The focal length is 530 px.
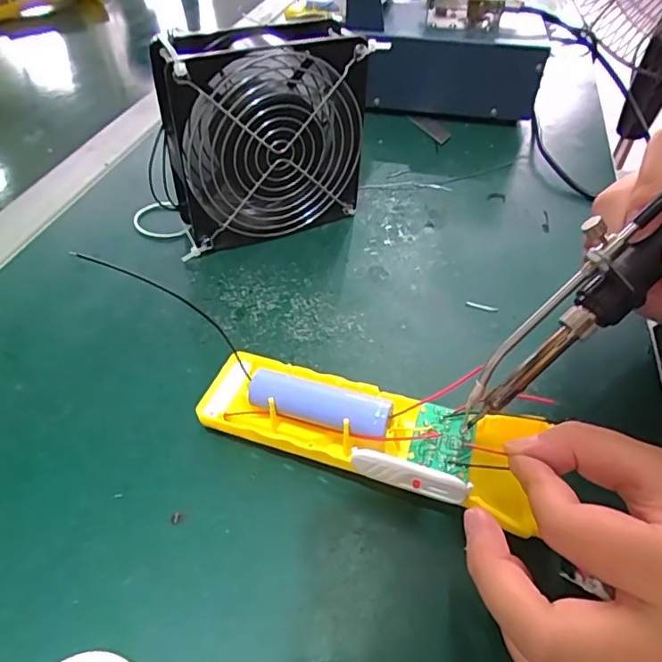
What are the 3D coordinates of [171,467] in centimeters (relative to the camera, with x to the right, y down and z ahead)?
(-7.4, 6.4, 24.5)

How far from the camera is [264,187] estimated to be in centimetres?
33.6

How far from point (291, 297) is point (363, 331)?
0.171 feet

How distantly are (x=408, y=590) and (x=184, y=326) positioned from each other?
0.183 meters

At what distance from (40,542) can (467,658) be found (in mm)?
178

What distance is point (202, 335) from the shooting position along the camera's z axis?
0.302 m

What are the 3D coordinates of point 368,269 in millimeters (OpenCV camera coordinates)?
(25, -40, 347)

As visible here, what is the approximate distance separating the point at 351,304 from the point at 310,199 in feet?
0.283

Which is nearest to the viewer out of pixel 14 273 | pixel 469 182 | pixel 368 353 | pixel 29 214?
pixel 368 353

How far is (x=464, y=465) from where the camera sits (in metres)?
0.220

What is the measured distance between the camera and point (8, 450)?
0.248 m

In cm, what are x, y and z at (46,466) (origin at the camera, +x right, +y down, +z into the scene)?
(-13.2, 6.3, 24.5)

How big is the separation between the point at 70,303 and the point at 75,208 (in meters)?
0.102

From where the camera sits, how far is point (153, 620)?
0.658 ft

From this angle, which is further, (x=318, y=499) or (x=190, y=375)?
(x=190, y=375)

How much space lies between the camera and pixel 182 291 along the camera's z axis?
0.330m

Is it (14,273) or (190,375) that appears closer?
(190,375)

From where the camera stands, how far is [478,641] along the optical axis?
0.663ft

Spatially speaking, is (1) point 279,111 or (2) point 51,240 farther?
(2) point 51,240

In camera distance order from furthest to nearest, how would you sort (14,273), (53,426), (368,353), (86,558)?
1. (14,273)
2. (368,353)
3. (53,426)
4. (86,558)

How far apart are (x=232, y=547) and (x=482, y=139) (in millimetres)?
407

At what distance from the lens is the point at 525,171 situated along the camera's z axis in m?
0.448

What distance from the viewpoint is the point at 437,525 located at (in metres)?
0.230
